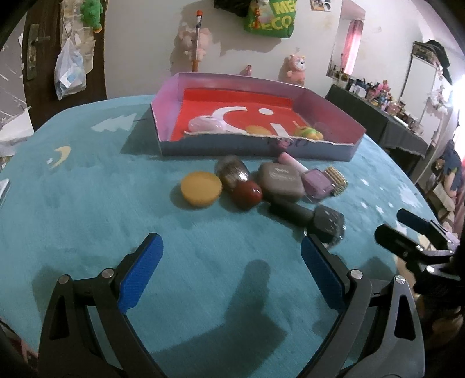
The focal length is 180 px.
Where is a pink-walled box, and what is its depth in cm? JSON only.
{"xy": [276, 109], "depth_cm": 37.8}
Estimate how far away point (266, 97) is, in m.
0.375
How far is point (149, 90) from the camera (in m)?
1.078
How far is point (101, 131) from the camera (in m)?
0.243
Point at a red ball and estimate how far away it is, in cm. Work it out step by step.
Position in the image: (246, 194)
Edges: (236, 204), (257, 183)
Size in pixels = sqrt((257 - 236)**2 + (204 - 183)**2) = 30 px
Actual size ~ 2.7 cm
Distance from the camera = focal length * actual size / size in pixels = 180 * 2.7 / 30 = 16.2 cm
